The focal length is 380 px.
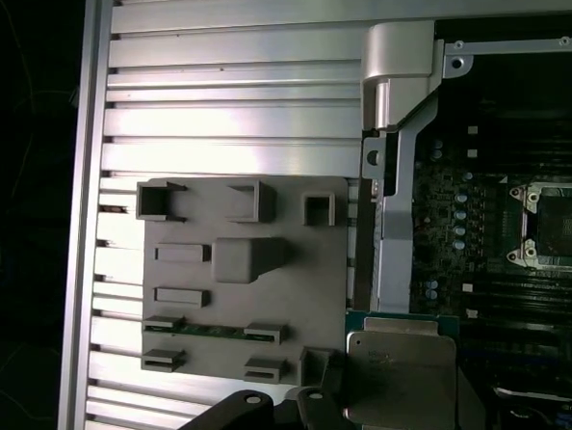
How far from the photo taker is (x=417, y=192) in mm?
326

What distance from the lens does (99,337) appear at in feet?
1.286

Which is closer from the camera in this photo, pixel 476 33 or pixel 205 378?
pixel 476 33

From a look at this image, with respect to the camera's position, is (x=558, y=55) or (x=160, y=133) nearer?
(x=558, y=55)

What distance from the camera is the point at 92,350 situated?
15.48 inches

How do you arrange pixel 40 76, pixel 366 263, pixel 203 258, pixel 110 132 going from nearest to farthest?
pixel 366 263
pixel 203 258
pixel 110 132
pixel 40 76

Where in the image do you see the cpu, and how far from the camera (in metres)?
(401, 382), 0.155 metres

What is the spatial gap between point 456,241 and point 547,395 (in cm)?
12.2

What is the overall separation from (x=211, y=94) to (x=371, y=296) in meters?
0.246

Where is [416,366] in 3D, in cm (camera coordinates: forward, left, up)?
(15.5, -5.4, -6.2)

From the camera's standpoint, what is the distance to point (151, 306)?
1.232 ft

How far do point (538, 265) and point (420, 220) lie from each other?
0.098 meters

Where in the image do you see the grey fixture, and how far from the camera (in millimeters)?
[247,276], 235 millimeters

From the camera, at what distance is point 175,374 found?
1.218 ft

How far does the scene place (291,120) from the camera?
36.2cm

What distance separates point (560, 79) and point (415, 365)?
194 mm

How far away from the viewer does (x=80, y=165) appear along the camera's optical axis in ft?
1.321

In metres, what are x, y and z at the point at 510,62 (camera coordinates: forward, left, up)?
(0.202, -0.118, 0.080)

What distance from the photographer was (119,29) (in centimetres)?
40.7
